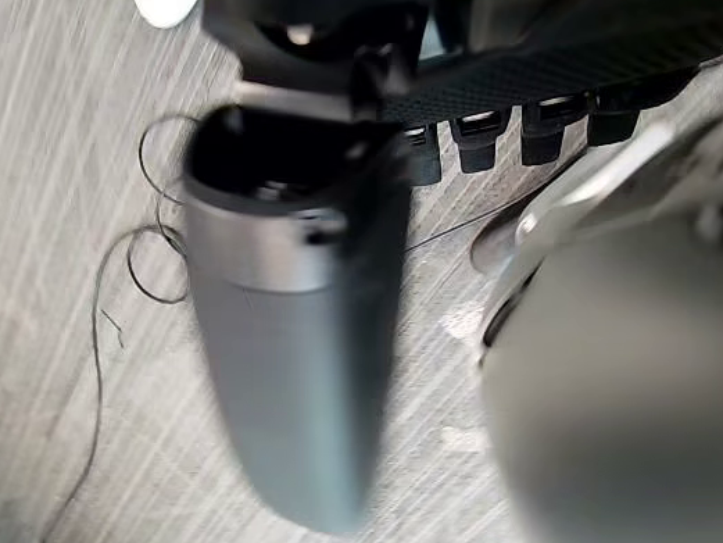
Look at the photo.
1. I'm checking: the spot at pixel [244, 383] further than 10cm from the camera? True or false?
false
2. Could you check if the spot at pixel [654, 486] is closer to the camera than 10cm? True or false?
true
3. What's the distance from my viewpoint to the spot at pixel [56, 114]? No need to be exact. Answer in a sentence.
Measured from the camera, the spot at pixel [56, 114] is 68cm away.
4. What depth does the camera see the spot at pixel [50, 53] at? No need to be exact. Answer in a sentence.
Judging by eye, the spot at pixel [50, 53] is 65cm from the camera.
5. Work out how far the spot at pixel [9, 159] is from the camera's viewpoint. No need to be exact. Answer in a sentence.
The distance from the camera to the spot at pixel [9, 159] is 71cm.
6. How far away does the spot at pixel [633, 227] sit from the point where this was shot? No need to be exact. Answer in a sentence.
The spot at pixel [633, 227] sits 14cm from the camera.
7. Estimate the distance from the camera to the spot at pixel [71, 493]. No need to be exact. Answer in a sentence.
Looking through the camera, the spot at pixel [71, 493] is about 84cm away.
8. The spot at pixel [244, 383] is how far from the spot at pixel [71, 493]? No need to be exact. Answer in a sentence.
The distance from the spot at pixel [71, 493] to the spot at pixel [244, 383] is 108cm.
